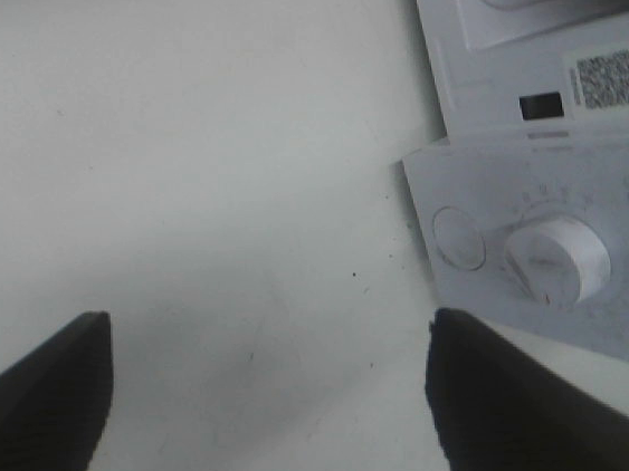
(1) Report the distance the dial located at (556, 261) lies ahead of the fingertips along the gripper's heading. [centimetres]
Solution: 9.5
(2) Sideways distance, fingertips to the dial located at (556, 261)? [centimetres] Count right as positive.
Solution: 11.4
